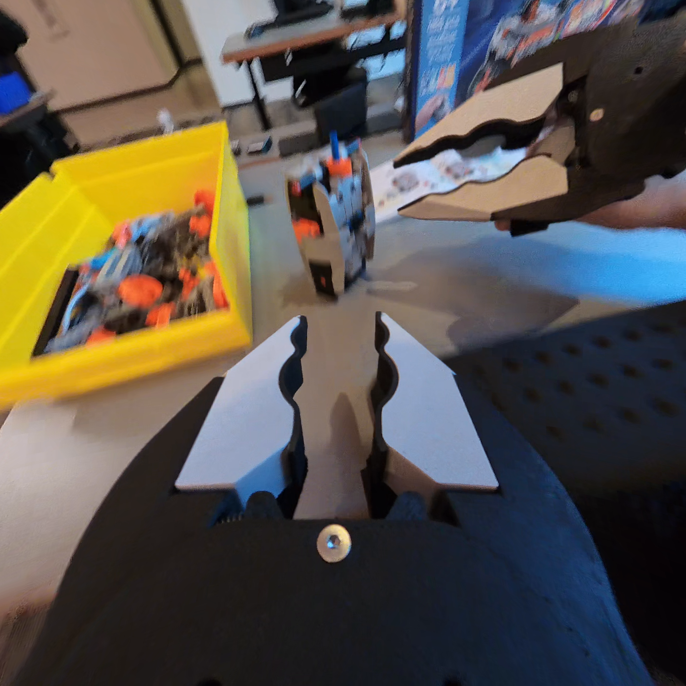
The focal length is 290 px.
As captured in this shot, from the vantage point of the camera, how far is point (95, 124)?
4.19 metres

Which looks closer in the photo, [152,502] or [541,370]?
[152,502]

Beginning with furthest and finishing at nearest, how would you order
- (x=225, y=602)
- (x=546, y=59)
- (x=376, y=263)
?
(x=376, y=263) → (x=546, y=59) → (x=225, y=602)

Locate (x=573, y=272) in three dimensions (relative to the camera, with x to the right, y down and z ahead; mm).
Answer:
(210, -64, 262)

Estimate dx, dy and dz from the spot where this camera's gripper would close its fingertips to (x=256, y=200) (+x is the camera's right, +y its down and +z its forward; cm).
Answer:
(-12.7, -19.7, 27.3)

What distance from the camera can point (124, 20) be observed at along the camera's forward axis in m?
4.55

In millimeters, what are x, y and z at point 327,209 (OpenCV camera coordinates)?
(-11, -96, 207)

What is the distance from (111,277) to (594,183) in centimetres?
39.9

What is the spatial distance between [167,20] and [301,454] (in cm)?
785.4

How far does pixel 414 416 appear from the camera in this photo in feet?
0.26

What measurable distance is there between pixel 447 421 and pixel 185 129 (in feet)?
15.34

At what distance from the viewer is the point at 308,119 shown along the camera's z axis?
2.99m

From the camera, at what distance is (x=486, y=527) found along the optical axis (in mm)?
56

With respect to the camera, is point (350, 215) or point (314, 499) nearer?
point (314, 499)

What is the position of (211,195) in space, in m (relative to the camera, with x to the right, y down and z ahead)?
(-0.181, -0.203, 0.398)

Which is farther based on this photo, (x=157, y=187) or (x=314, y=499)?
(x=157, y=187)

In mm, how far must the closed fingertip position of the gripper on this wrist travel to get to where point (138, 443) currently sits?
191

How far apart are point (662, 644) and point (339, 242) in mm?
264

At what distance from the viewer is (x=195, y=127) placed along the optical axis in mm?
3441

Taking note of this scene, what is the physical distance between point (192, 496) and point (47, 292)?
1.146 ft

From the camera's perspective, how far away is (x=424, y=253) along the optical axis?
1.014 ft

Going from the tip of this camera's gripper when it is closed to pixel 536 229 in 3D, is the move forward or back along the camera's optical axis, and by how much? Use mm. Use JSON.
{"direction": "forward", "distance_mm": 43}

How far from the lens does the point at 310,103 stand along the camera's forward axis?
2032 millimetres

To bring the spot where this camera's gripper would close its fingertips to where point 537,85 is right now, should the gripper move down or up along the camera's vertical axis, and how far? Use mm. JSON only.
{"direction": "up", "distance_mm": 137}

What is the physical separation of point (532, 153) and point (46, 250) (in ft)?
1.47

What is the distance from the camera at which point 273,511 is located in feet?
0.19

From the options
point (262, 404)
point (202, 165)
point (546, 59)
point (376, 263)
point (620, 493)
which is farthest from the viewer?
point (202, 165)
